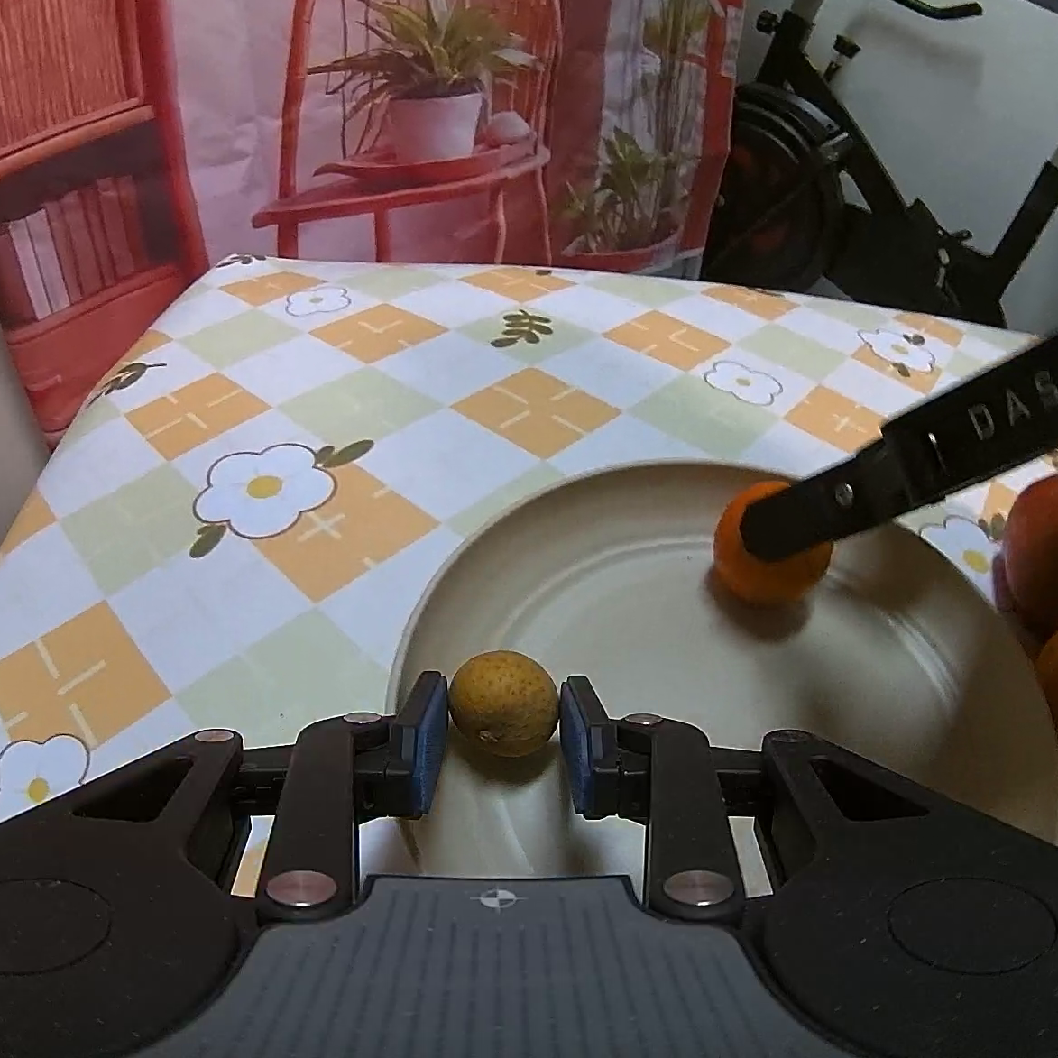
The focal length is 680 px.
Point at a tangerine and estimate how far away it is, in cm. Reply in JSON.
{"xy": [761, 582], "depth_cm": 19.4}
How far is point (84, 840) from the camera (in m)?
0.059
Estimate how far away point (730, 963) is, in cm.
4.9
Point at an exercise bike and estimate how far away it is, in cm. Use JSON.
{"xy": [786, 227], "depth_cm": 120.7}
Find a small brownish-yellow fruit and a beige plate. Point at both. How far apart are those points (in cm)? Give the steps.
Small brownish-yellow fruit: pixel (501, 695), depth ~ 14.8 cm
Beige plate: pixel (897, 663), depth ~ 19.4 cm
Gap in the image plane ~ 13.2 cm
Depth gap = 19.4 - 14.8 = 4.6 cm
Distance = sqrt(gap in the image plane**2 + depth gap**2) = sqrt(13.2**2 + 4.6**2) = 14.0 cm
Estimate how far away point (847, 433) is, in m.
0.302
